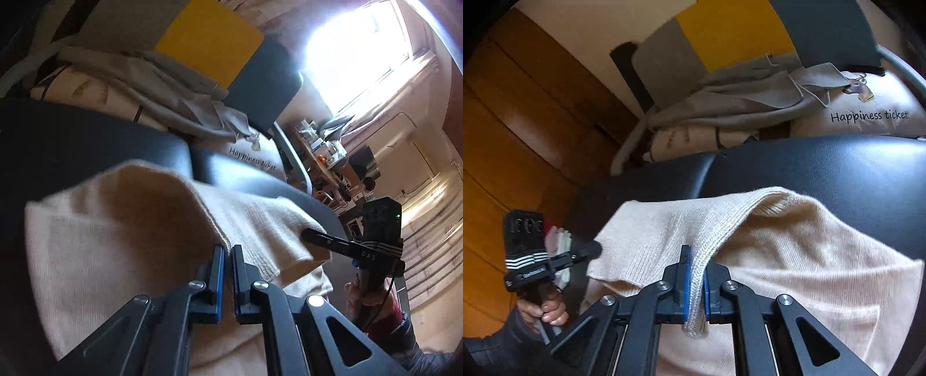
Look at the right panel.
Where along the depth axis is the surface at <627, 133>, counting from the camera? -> 1.143 m
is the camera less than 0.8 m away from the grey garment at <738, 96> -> yes
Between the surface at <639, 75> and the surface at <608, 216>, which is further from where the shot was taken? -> the surface at <639, 75>
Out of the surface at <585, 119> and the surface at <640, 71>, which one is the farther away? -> the surface at <585, 119>
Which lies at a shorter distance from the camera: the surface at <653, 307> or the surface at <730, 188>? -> the surface at <653, 307>
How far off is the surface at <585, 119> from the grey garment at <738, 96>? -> 0.968 m
